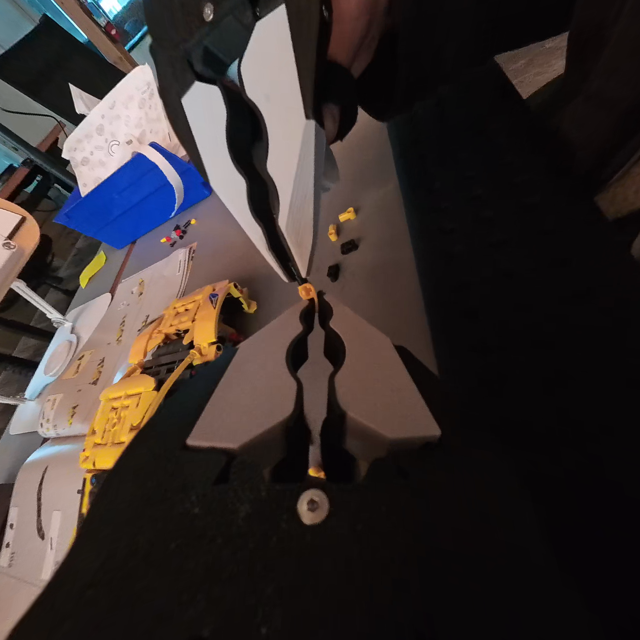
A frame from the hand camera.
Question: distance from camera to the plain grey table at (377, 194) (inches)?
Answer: 10.2 inches

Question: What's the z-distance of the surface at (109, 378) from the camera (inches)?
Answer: 13.1 inches

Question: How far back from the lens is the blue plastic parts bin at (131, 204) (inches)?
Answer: 17.8 inches

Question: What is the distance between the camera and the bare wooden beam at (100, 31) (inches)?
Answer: 112.0 inches

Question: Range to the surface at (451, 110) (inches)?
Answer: 9.2 inches

